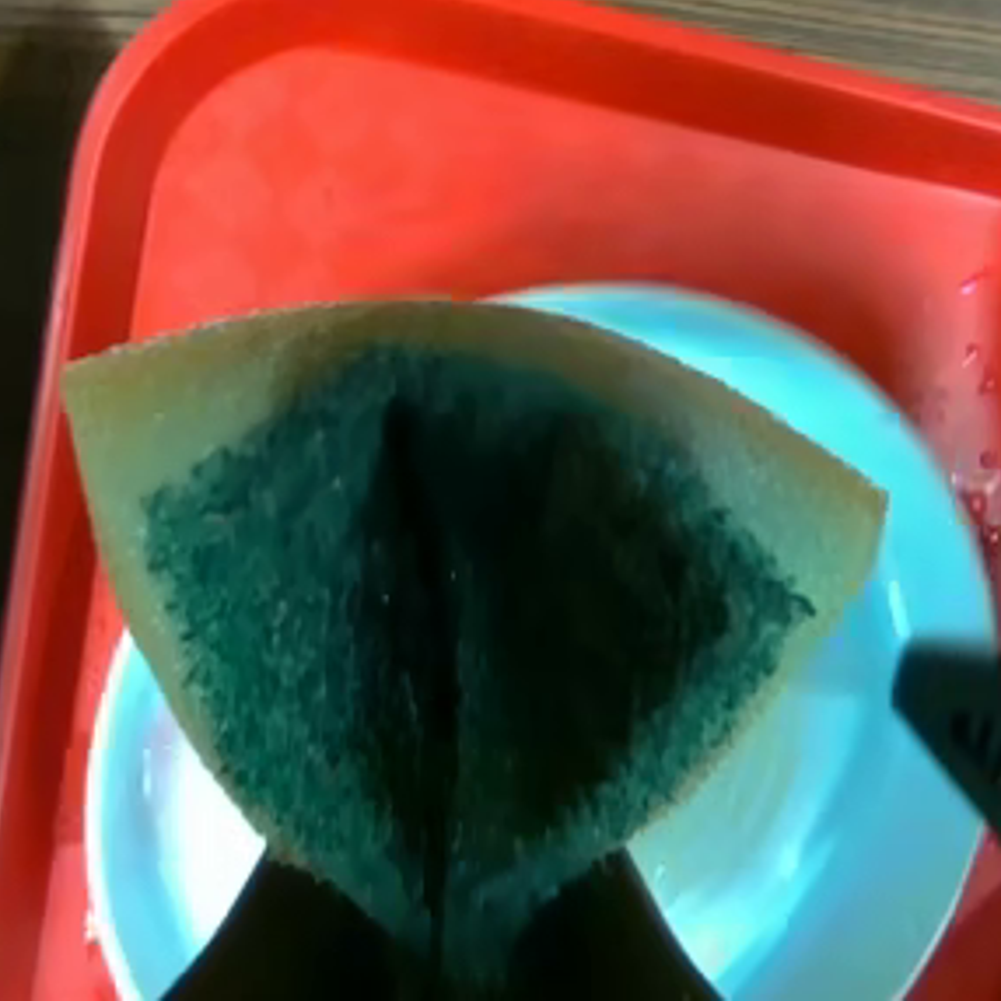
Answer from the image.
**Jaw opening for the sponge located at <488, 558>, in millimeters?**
About 44 millimeters.

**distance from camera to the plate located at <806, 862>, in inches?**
About 10.0 inches.

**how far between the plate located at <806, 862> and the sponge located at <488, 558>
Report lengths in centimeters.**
About 21.8 centimeters.

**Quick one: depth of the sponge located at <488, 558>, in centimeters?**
About 7.4 centimeters.

